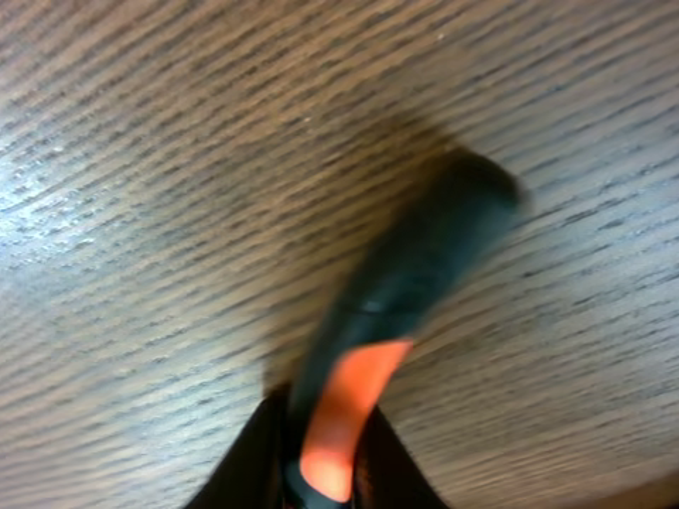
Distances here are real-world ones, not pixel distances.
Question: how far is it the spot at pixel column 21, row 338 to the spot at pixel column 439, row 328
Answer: 0.080 metres.

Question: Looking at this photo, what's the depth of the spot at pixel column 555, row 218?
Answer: 0.079 metres.

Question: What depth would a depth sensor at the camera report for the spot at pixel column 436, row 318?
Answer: 0.086 metres.

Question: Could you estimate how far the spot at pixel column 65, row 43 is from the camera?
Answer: 0.064 metres.

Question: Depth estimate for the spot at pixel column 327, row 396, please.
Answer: 0.081 metres.

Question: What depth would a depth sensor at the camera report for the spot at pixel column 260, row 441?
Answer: 0.072 metres.

